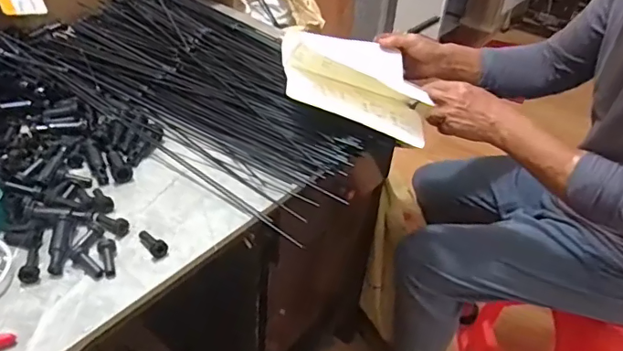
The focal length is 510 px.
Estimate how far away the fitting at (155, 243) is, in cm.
53.2
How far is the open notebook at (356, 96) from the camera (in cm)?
76.4
